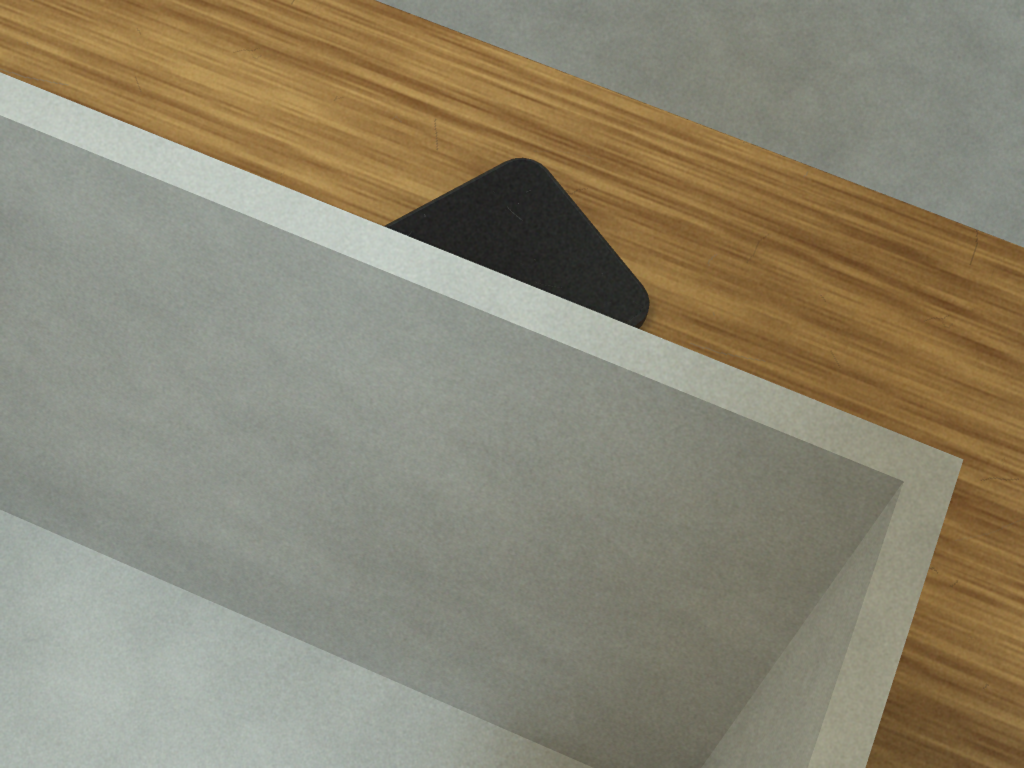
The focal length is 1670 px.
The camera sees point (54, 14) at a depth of 57 cm.
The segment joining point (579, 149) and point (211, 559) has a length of 20 cm.
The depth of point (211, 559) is 44 cm.
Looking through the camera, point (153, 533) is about 44 cm away.
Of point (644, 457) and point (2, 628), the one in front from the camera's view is point (644, 457).
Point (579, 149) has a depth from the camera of 56 cm.
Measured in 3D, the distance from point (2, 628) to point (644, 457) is 24 cm.
